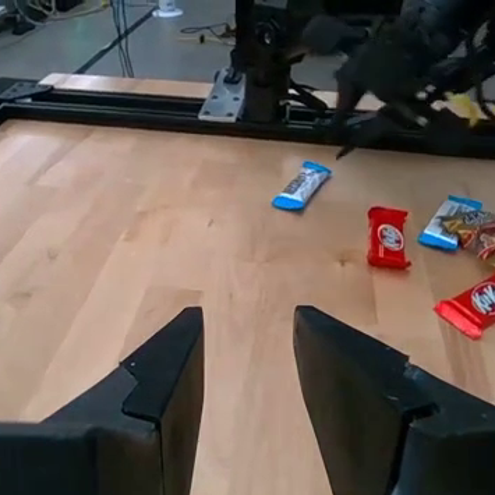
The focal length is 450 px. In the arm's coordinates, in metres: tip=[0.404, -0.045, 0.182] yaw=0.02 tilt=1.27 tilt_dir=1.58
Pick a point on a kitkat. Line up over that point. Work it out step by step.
Kitkat: pixel (490, 299)
Going straight down, the gripper lands: below the picture
Error right in the picture ≈ 0.219 m
Error up in the picture ≈ 0.186 m
Picture right, in the arm's axes = (cos(yaw), sin(yaw)) = (cos(0.02), sin(0.02)) = (1.000, 0.020)
Picture up, in the arm's axes = (-sin(yaw), cos(yaw)) = (-0.020, 1.000)
Move = error right × picture right + error up × picture up = 0.219 × (1.000, 0.020) + 0.186 × (-0.020, 1.000) = (0.215, 0.190) m
Goal = tip + move = (0.404, -0.045) + (0.215, 0.190) = (0.619, 0.145) m
Length of the move = √(0.215² + 0.190²) = 0.287 m
Lined up to begin with (within 0.02 m)? 0.287 ≥ 0.02, so no
